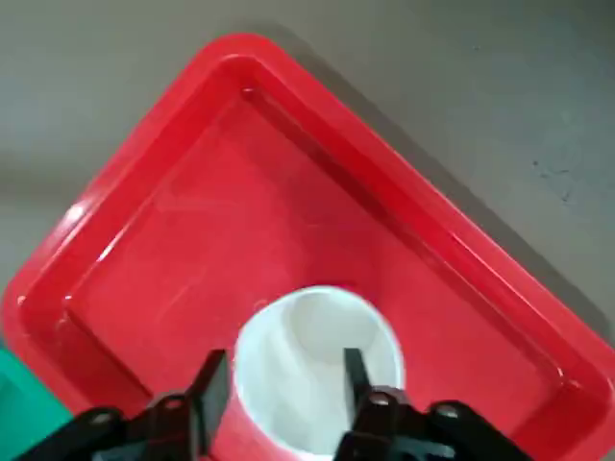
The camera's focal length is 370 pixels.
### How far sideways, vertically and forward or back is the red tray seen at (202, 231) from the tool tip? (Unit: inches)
2.6 inches to the left, 1.7 inches up and 4.3 inches forward, relative to the hand.

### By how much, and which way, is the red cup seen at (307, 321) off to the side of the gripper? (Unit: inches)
Roughly 0.3 inches to the right.

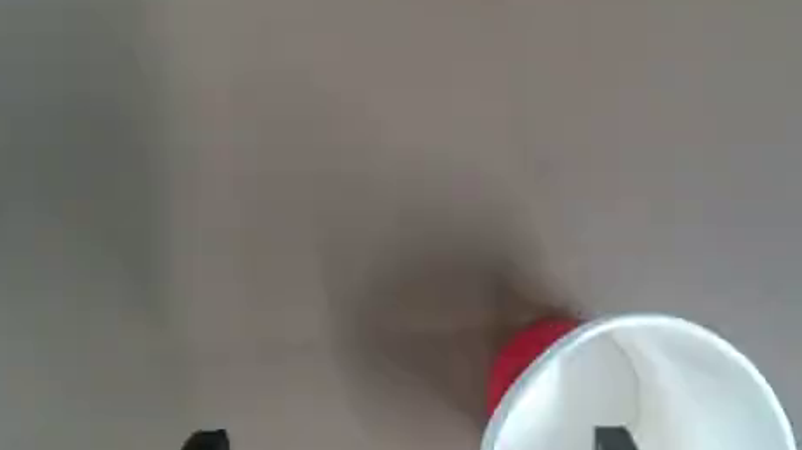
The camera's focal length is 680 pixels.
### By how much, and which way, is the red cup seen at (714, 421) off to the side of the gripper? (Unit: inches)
Roughly 3.3 inches to the right.

